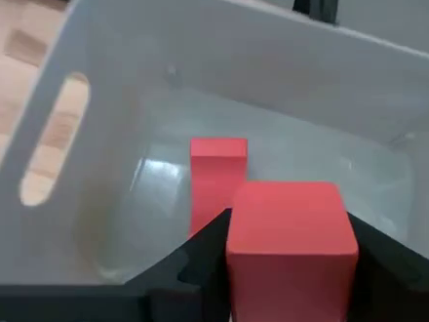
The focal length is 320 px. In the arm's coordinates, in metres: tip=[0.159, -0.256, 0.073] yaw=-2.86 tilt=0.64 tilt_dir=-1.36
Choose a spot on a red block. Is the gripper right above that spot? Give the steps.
Red block: at (290, 239)
Where the gripper would land: (280, 222)
Error right in the image ≈ -0.002 m
Error up in the image ≈ -0.008 m
Image right, in the arm's axes = (cos(yaw), sin(yaw)) = (cos(-2.86), sin(-2.86)) = (-0.961, -0.278)
Image up, in the arm's axes = (-sin(yaw), cos(yaw)) = (0.278, -0.961)
Move = error right * image right + error up * image up = -0.002 * (-0.961, -0.278) + (-0.008) * (0.278, -0.961) = (0.000, 0.008) m
Target = tip + move = (0.159, -0.256) + (0.000, 0.008) = (0.159, -0.248) m
Distance to move = sqrt(0.000^2 + 0.008^2) = 0.008 m
Lined up (within 0.02 m)? 0.008 < 0.02, so yes
